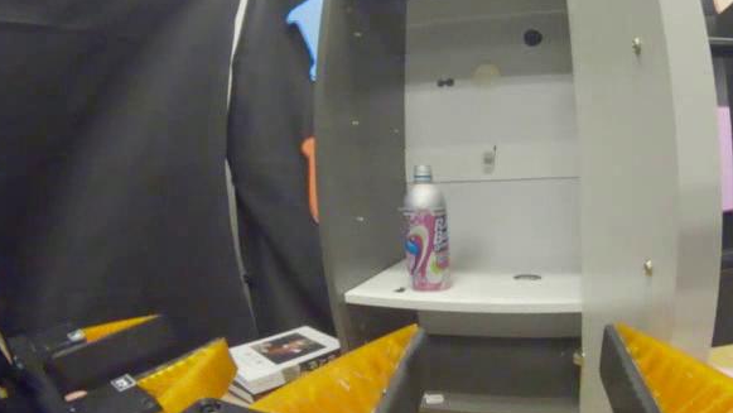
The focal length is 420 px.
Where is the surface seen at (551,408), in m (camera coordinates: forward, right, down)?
(0.477, 0.234, 0.341)

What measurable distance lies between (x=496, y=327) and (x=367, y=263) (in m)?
0.33

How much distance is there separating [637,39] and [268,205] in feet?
3.89

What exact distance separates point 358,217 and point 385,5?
46.1 centimetres

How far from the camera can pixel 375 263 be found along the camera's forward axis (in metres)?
0.71

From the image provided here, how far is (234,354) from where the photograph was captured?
2.725 ft

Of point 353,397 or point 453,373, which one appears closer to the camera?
point 353,397

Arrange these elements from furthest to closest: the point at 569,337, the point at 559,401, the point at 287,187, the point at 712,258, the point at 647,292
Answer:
the point at 287,187, the point at 569,337, the point at 559,401, the point at 647,292, the point at 712,258

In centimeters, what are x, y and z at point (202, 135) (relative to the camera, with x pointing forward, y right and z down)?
(117.6, -52.6, -22.3)

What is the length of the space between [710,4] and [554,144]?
713mm

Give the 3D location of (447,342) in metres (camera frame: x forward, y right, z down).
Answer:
(0.782, 0.146, 0.318)

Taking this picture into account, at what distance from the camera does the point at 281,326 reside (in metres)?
1.28

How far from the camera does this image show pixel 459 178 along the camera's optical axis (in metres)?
0.77

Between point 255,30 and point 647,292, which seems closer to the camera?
point 647,292

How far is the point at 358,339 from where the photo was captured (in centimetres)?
63.3

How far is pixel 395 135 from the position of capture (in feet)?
2.56

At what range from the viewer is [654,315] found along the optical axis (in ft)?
0.38

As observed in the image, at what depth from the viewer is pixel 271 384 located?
2.438ft

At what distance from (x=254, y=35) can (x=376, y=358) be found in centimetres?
136.1

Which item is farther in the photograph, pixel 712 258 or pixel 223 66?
pixel 223 66

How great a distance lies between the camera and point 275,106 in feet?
3.99

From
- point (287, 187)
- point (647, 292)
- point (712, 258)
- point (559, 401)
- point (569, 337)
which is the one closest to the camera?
point (712, 258)

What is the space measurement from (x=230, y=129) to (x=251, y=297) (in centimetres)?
61.4
